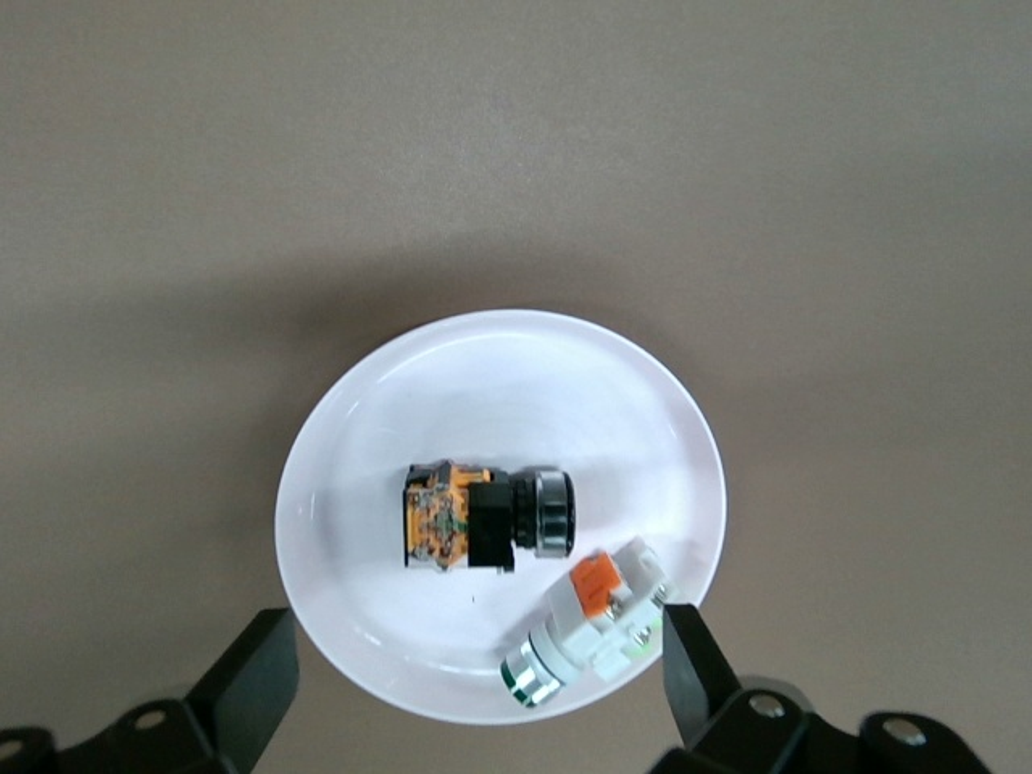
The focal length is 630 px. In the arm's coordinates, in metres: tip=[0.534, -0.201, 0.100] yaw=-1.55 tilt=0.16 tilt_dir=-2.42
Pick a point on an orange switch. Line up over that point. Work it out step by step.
Orange switch: pixel (484, 518)
Spot straight below the gripper: (466, 489)
Offset right in the picture ≈ 0.006 m
Offset up in the picture ≈ -0.010 m
Picture right, in the arm's axes = (cos(yaw), sin(yaw)) = (cos(-1.55), sin(-1.55)) = (0.021, -1.000)
Picture up, in the arm's axes = (-sin(yaw), cos(yaw)) = (1.000, 0.021)
Move = offset right × picture right + offset up × picture up = 0.006 × (0.021, -1.000) + (-0.010) × (1.000, 0.021) = (-0.010, -0.006) m
New position = tip + move = (0.534, -0.201) + (-0.010, -0.006) = (0.524, -0.207) m
Distance to move = √((-0.010)² + (-0.006)²) = 0.012 m
Lined up before the move (within 0.02 m)? 0.012 < 0.02, so yes
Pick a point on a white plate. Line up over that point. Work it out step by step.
White plate: pixel (484, 379)
Spot straight below the gripper: (466, 489)
Offset right in the picture ≈ 0.009 m
Offset up in the picture ≈ 0.040 m
Picture right, in the arm's axes = (cos(yaw), sin(yaw)) = (cos(-1.55), sin(-1.55)) = (0.021, -1.000)
Picture up, in the arm's axes = (-sin(yaw), cos(yaw)) = (1.000, 0.021)
Move = offset right × picture right + offset up × picture up = 0.009 × (0.021, -1.000) + 0.040 × (1.000, 0.021) = (0.040, -0.008) m
New position = tip + move = (0.534, -0.201) + (0.040, -0.008) = (0.574, -0.209) m
Distance to move = √(0.040² + (-0.008)²) = 0.041 m
Lined up before the move (within 0.02 m)? 0.041 ≥ 0.02, so no
